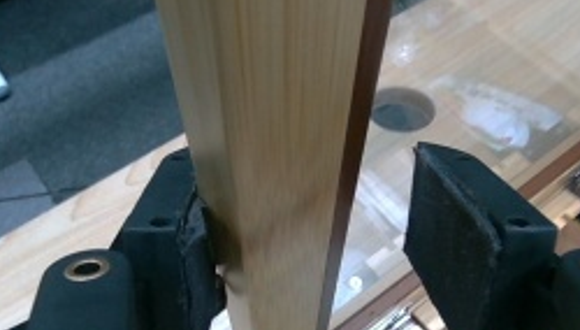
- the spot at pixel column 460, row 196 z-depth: 8.7 cm
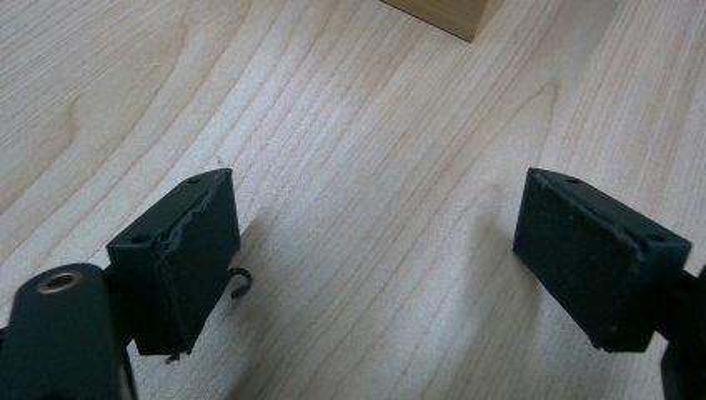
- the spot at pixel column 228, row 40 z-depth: 13.4 cm
